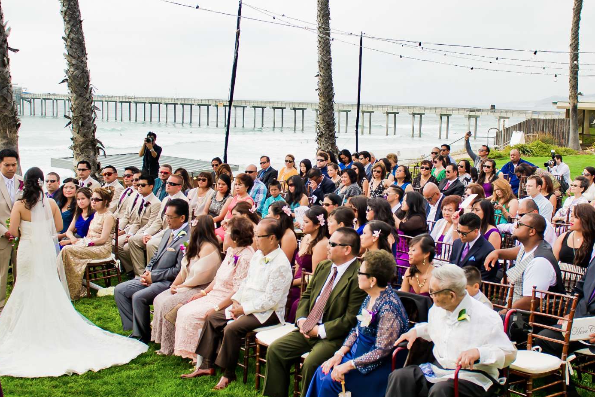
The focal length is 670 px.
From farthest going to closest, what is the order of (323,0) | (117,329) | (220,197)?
1. (323,0)
2. (220,197)
3. (117,329)

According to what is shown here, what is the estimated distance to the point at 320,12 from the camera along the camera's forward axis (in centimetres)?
1696

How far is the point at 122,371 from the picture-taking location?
21.7 ft

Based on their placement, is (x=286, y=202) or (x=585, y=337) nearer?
(x=585, y=337)

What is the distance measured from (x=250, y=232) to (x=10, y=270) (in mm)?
4889

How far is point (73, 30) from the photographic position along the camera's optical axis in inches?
551

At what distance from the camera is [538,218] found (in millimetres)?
5969

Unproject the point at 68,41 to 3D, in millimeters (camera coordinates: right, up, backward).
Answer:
(-4556, 3117, -14045)

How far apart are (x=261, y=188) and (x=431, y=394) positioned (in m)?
7.78

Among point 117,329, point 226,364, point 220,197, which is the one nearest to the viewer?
point 226,364

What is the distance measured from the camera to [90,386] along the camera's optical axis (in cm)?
624

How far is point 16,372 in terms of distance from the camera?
6.59 meters

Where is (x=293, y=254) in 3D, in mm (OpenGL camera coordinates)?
(-31, -591, -7092)

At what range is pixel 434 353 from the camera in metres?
4.58

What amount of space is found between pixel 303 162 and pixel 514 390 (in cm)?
920

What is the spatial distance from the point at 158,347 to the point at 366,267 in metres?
3.37

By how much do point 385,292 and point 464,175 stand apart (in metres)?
9.15

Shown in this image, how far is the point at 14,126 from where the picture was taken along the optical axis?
497 inches

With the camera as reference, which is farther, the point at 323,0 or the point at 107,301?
the point at 323,0

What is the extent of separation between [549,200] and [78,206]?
6835 mm

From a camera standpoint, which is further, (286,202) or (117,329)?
(286,202)

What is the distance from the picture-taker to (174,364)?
6755mm

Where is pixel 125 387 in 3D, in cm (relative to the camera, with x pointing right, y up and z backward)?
(-156, -173, -619)
